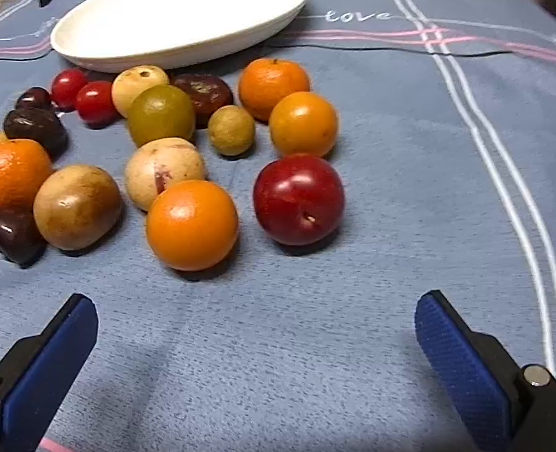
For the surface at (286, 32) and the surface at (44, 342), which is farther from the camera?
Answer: The surface at (286, 32).
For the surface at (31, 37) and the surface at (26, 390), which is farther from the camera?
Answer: The surface at (31, 37).
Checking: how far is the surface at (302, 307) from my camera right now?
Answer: Approximately 149 millimeters.
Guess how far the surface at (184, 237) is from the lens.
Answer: The depth is 142 millimeters.
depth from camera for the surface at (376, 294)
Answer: 151 millimeters or so.
